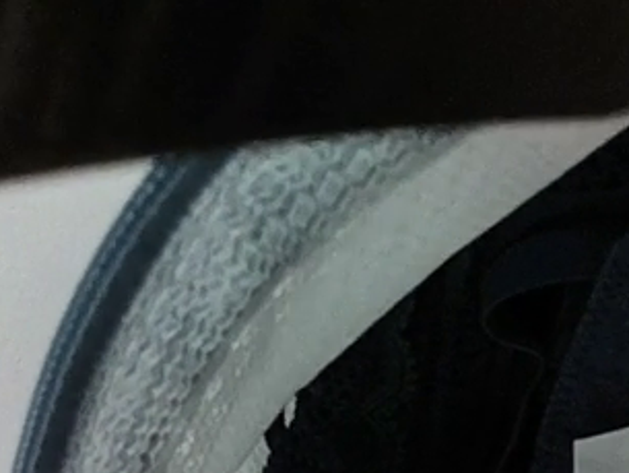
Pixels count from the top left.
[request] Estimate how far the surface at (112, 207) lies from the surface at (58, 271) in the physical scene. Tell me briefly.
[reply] Roughly 0.032 m in a straight line.
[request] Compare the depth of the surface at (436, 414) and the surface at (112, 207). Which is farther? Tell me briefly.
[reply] The surface at (112, 207).
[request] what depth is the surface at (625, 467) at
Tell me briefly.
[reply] Approximately 0.104 m.
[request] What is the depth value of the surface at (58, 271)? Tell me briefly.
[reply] Its depth is about 0.238 m.
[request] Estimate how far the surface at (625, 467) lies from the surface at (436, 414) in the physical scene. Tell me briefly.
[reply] Roughly 0.035 m.
